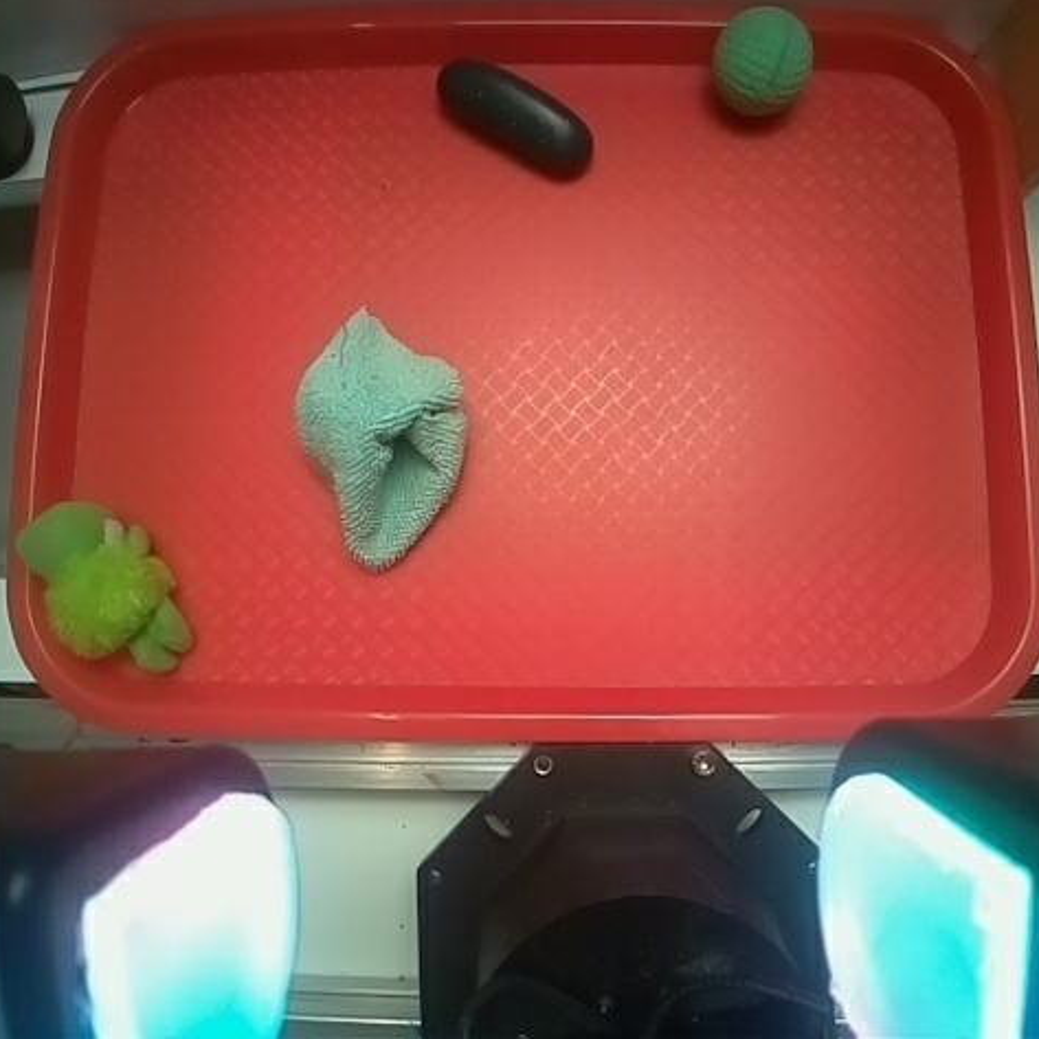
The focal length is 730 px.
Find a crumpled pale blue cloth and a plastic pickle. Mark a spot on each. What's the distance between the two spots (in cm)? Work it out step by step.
Crumpled pale blue cloth: at (387, 436), depth ≈ 25.2 cm
Plastic pickle: at (515, 119), depth ≈ 29.1 cm
Difference in the image plane ≈ 14.2 cm
Depth difference = 29.1 - 25.2 = 3.9 cm
Distance = sqrt(difference in the image plane^2 + depth difference^2) = sqrt(14.2^2 + 3.9^2) = 14.7 cm
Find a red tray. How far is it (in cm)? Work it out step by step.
Location: (1009, 378)
Edges: (25, 376), (1037, 376)
Apparent size = 1037 - 25 = 1012 px
Physical size ≈ 41.2 cm
Depth = focal length * physical size / apparent size = 730 * 41.2 / 1012 = 29.7 cm
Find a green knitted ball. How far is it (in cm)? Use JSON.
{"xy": [763, 62], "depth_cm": 27.1}
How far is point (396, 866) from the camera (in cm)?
28.1
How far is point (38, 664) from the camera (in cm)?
27.8
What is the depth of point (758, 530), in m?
0.288
